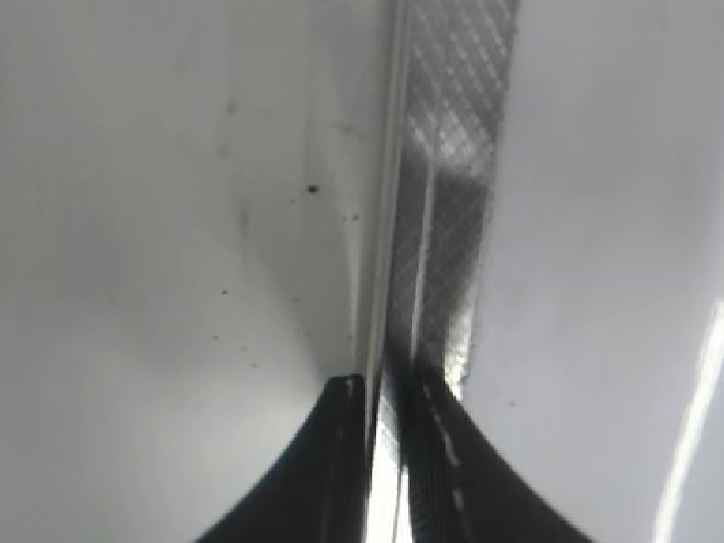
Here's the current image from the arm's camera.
For this image, determine the depth of the spot at [98, 225]. I need it in inches.
Answer:
Around 4.6 in.
If I'm looking through this camera, how far away is the spot at [535, 400] in inches?
Answer:
Around 5.4 in.
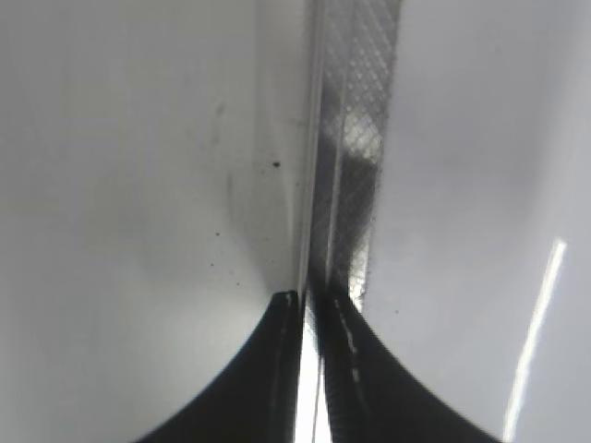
For this image, determine the depth of the spot at [583, 262]. I need it in inches.
Answer:
Around 5.0 in.
If I'm looking through this camera, how far away is the spot at [404, 35] in inches?
Answer:
Around 4.1 in.
